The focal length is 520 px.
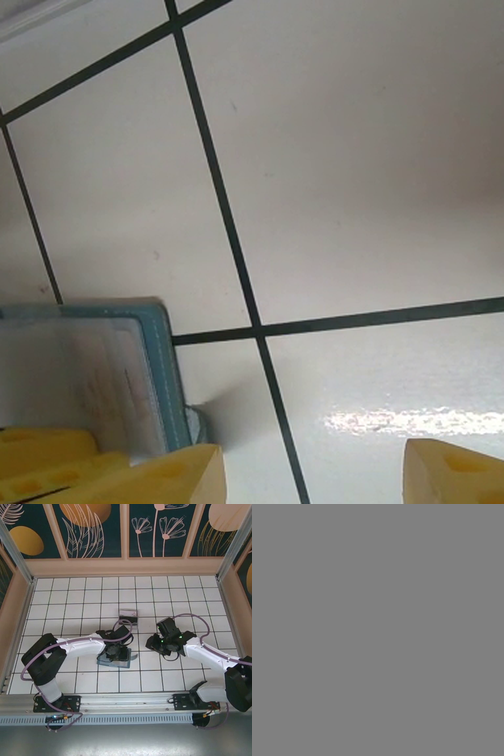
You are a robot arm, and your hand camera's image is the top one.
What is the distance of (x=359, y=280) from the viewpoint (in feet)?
0.482

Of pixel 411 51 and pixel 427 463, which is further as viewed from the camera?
pixel 411 51

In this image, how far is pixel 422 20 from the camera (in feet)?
0.407

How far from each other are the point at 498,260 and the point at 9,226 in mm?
202

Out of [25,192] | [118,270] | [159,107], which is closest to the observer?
[159,107]

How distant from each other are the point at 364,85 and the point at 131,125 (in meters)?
0.086

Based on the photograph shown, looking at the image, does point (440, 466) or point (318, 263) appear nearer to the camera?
point (440, 466)

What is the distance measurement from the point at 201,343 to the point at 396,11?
0.122 metres

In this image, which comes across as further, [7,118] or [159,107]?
[7,118]

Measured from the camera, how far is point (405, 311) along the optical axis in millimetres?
141

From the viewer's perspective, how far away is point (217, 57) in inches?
6.27

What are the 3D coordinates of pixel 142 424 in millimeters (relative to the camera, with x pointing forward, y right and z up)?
(205, -43, -68)

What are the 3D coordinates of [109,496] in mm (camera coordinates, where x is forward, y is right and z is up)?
(71, -19, -34)

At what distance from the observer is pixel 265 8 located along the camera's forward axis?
147 mm

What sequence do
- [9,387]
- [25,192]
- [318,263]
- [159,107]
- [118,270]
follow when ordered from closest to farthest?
[318,263], [159,107], [118,270], [25,192], [9,387]

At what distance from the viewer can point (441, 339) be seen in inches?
5.38

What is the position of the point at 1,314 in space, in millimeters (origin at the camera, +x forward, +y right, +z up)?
(253, -117, -30)

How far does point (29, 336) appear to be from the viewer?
0.784 ft

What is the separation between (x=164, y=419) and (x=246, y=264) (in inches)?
2.89

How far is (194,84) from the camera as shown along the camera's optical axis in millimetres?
166

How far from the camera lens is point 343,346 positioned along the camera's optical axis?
15.4 centimetres
